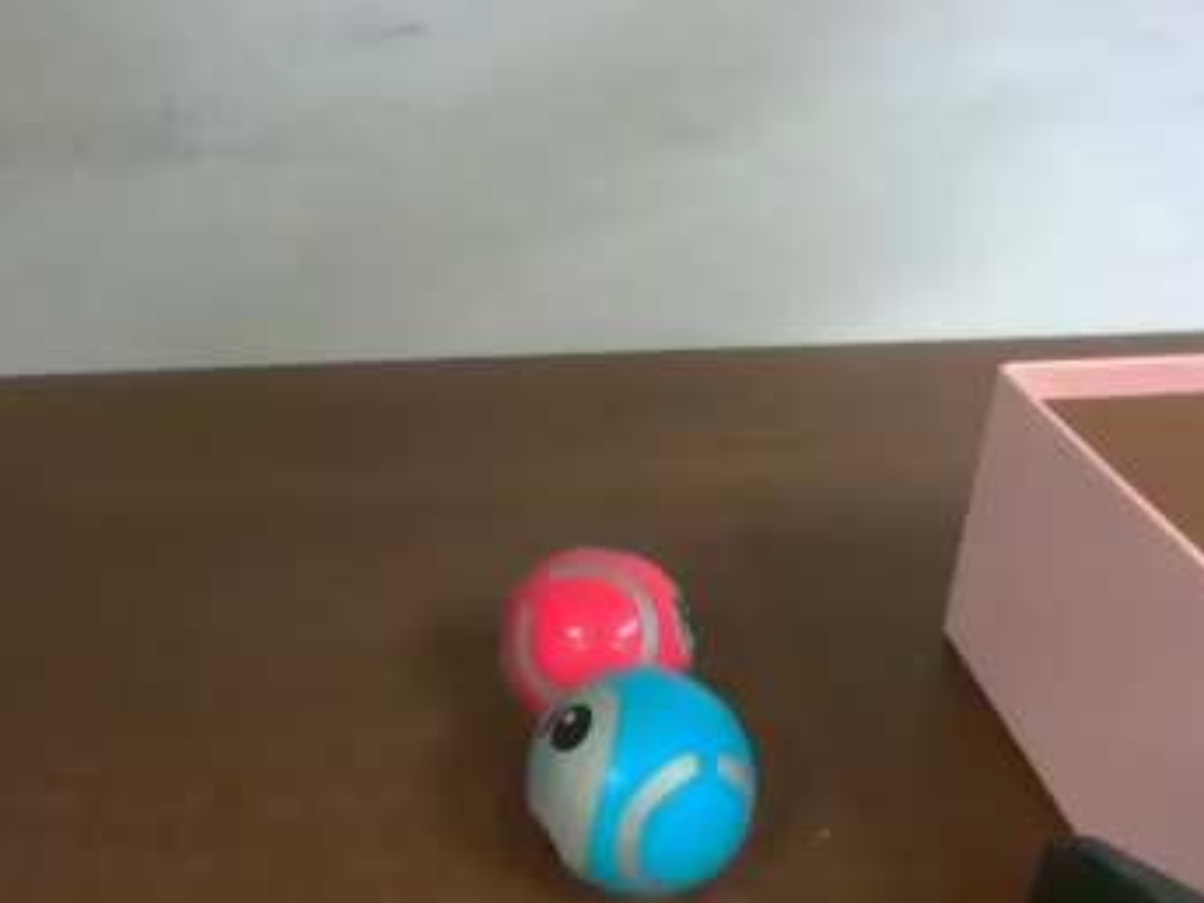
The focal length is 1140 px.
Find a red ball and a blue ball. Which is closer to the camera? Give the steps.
Red ball: at (600, 610), depth: about 33.0 cm
Blue ball: at (638, 775), depth: about 27.5 cm
Depths: 27.5 < 33.0
Closer: blue ball
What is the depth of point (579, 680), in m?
0.327
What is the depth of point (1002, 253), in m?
0.608
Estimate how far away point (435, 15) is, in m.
0.542
